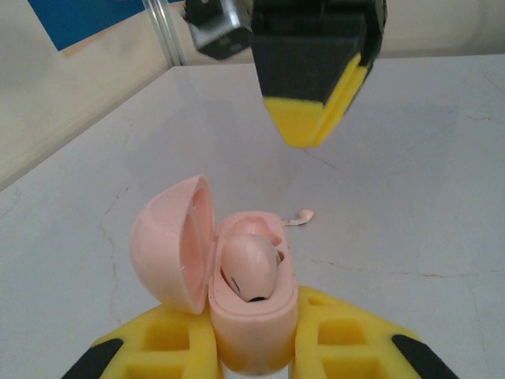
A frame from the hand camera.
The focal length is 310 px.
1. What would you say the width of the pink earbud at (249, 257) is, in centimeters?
I'd estimate 1.3 centimeters.
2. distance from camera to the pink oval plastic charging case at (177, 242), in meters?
0.062 meters or so.
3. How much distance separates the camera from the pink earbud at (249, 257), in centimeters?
It's 6.7 centimeters away.
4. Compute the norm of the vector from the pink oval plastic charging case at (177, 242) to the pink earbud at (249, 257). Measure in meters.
Looks like 0.015 meters.
